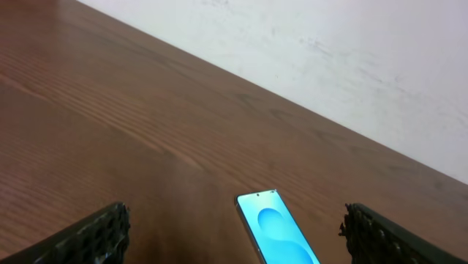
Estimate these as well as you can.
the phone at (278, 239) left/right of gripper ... right
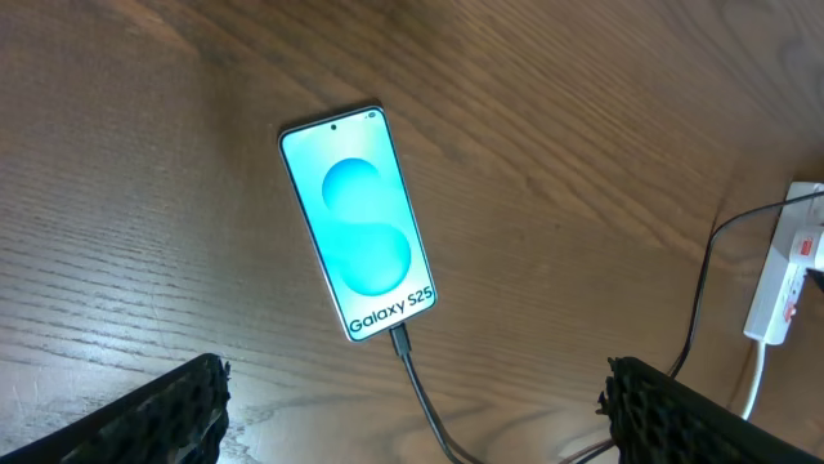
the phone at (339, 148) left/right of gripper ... left
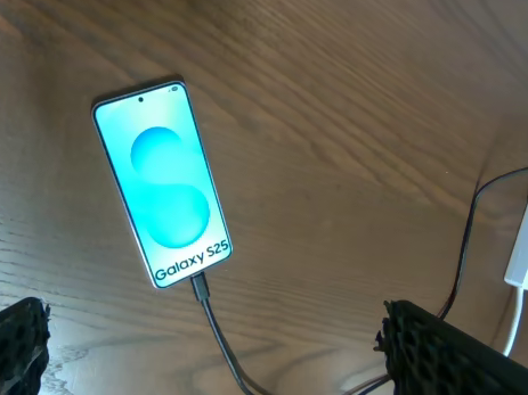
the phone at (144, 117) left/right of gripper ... left
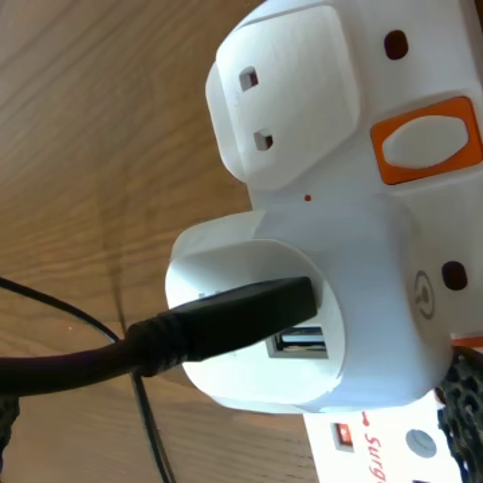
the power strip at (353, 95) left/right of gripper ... right
